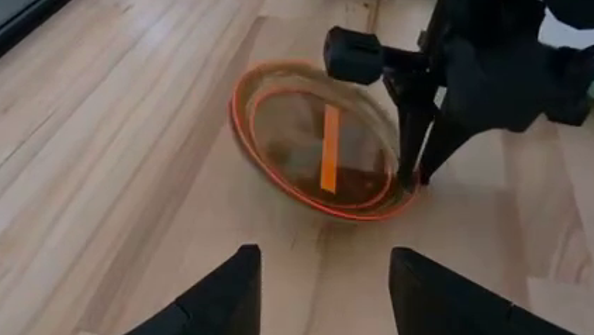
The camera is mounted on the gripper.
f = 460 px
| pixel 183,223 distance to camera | 331 mm |
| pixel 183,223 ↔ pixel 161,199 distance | 31 mm |
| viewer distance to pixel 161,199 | 347 mm |
